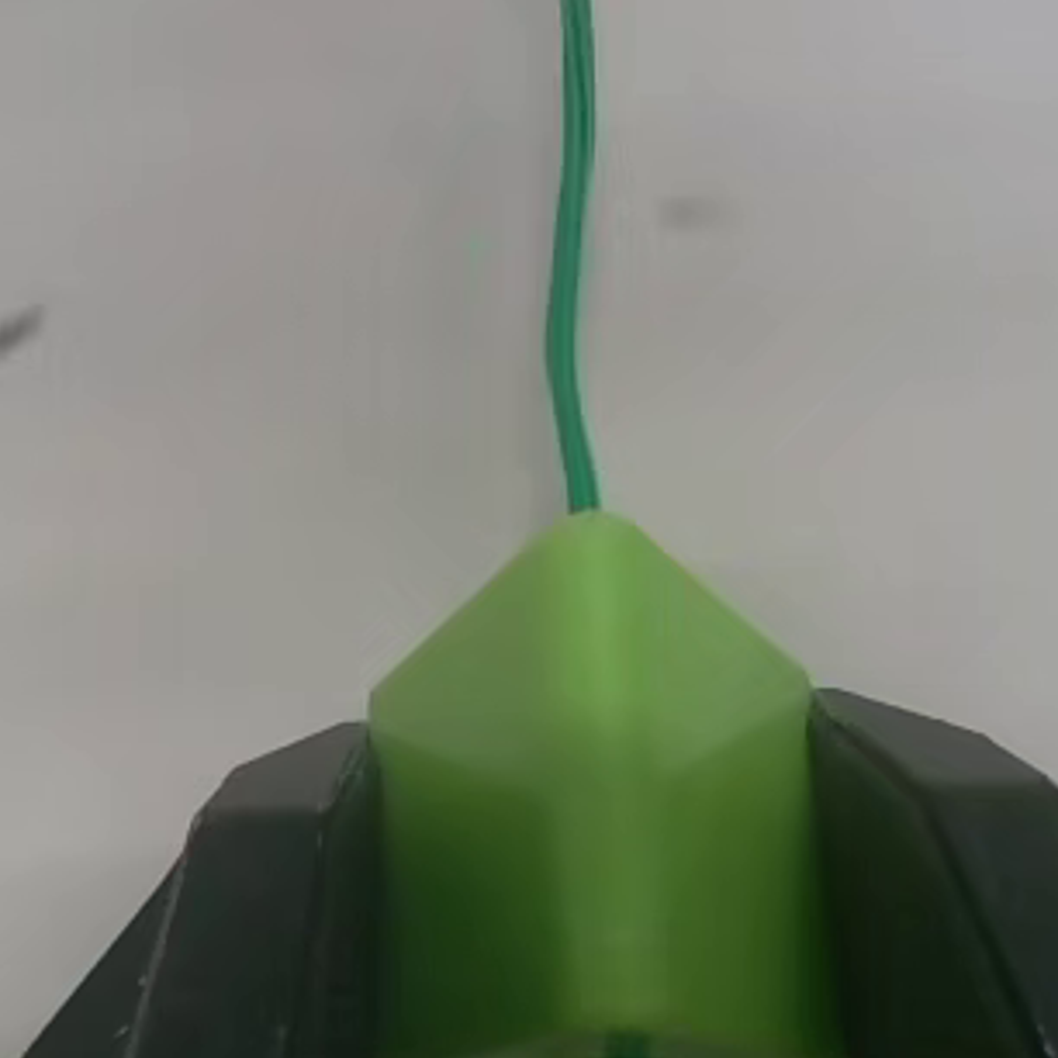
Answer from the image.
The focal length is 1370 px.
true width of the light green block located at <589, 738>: 2.8 cm
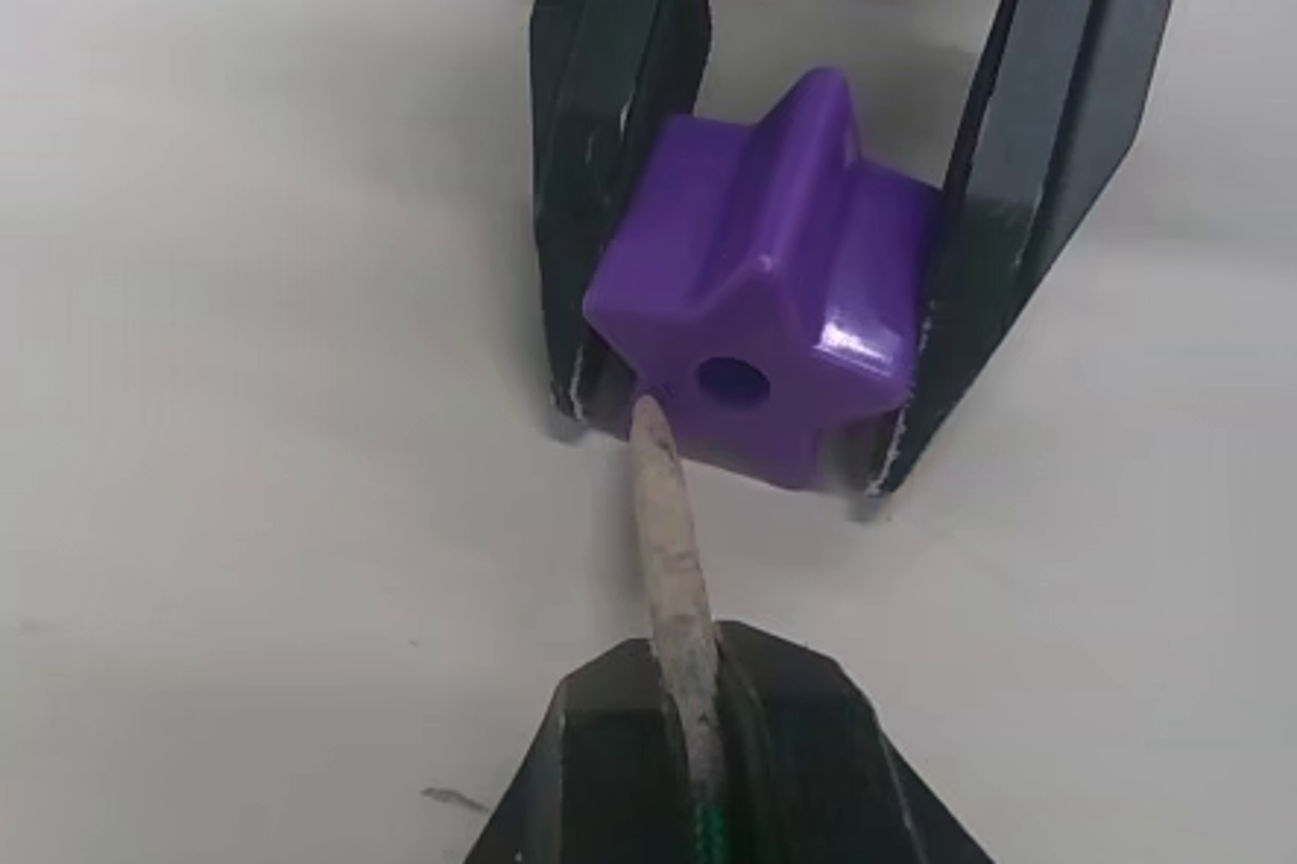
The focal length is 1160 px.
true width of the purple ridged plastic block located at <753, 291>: 3.4 cm
